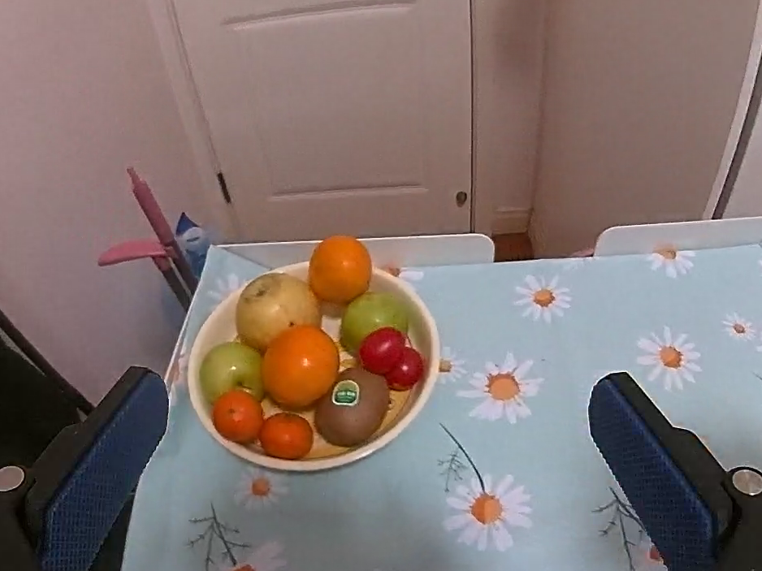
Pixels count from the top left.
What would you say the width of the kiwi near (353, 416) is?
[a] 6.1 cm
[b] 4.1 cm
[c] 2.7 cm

[b] 4.1 cm

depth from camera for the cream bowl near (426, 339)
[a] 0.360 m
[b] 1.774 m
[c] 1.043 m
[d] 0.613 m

[a] 0.360 m

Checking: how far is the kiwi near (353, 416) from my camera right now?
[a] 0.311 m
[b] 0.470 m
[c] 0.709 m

[a] 0.311 m

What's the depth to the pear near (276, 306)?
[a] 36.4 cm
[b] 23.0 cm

[a] 36.4 cm

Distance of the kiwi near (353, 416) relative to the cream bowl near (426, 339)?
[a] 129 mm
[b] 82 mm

[b] 82 mm

